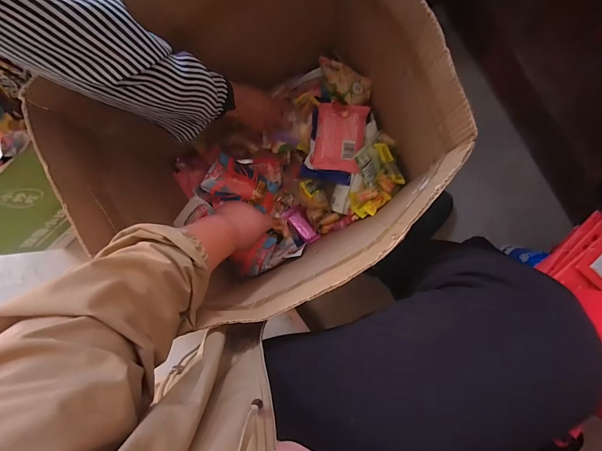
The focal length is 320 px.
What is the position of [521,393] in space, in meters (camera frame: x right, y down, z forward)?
(0.186, 0.142, 0.273)

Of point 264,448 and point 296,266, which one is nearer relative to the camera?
point 264,448

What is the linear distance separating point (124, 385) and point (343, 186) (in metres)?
0.582

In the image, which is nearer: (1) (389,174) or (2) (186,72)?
(2) (186,72)

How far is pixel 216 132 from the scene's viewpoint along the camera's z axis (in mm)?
753

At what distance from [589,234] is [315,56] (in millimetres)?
564

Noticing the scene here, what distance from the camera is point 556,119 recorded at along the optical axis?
2.111ft

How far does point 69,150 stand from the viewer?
0.424 m

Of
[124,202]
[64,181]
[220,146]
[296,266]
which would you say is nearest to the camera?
[64,181]

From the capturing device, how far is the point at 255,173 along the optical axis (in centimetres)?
77.5

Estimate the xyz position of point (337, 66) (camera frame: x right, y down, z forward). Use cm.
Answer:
(7.5, -32.3, 65.8)

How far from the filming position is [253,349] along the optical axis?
0.373 meters

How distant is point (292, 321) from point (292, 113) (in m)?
0.476

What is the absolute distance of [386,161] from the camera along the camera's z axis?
65.7cm

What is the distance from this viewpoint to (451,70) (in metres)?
0.343

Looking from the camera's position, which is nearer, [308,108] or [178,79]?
[178,79]

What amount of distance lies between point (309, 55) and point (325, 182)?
0.865 feet

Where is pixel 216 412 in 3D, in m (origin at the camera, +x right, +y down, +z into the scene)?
(-0.065, 0.143, 0.247)

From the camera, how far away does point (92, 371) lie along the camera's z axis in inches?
7.91

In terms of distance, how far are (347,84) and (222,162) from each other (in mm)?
317

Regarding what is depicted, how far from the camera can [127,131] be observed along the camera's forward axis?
22.83 inches

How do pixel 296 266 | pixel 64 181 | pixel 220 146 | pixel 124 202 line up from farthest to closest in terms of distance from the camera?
pixel 220 146, pixel 296 266, pixel 124 202, pixel 64 181

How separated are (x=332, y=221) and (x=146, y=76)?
1.567 feet
